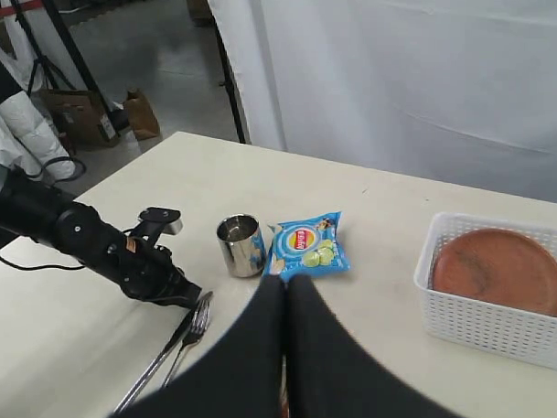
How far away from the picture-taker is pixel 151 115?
289.4 centimetres

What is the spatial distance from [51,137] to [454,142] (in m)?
1.819

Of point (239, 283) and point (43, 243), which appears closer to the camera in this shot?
point (43, 243)

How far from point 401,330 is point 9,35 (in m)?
3.215

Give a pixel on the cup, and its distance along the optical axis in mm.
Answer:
(242, 246), 669 mm

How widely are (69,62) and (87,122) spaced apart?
0.490 m

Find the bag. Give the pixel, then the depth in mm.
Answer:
(310, 244), 683 mm

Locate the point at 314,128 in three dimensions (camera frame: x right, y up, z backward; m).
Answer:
(0.111, 0.250, -1.392)

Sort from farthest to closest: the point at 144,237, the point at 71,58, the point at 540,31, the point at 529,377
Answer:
1. the point at 71,58
2. the point at 540,31
3. the point at 144,237
4. the point at 529,377

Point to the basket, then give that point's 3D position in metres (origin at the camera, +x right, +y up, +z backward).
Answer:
(494,313), at (0.231, -0.111, -0.493)

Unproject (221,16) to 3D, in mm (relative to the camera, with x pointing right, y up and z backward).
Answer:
(-162, 550, -1278)

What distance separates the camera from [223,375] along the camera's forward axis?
72 millimetres

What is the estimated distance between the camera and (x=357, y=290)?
651 mm

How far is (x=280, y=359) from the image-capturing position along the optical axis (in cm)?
9.5

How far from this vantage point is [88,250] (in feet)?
1.734

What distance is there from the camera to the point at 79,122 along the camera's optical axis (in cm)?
287.0

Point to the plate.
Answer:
[498,270]

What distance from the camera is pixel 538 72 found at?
3.099 ft

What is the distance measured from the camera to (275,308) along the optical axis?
0.099 meters

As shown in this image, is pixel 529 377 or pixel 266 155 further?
pixel 266 155

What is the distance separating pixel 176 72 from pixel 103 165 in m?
1.339
